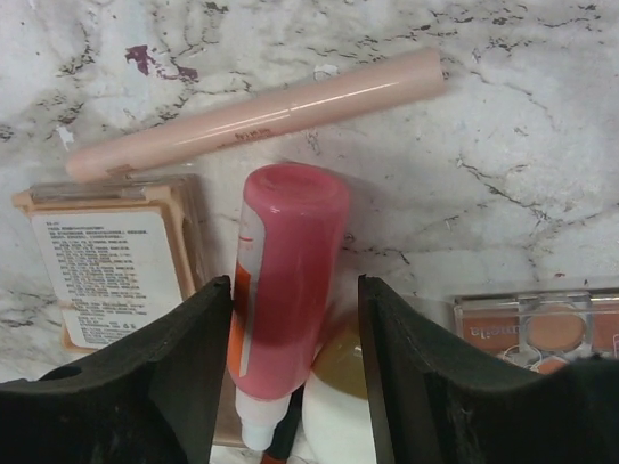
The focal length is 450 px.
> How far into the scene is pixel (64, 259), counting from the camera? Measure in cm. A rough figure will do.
Around 17 centimetres.
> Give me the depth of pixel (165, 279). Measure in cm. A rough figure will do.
Roughly 16 centimetres from the viewpoint.
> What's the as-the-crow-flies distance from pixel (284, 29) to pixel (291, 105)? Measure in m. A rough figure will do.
It's about 0.02 metres.
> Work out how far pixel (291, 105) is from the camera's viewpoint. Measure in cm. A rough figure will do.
14 centimetres or so.
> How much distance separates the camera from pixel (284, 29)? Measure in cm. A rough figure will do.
13 centimetres from the camera.
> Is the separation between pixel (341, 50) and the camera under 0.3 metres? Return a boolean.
True
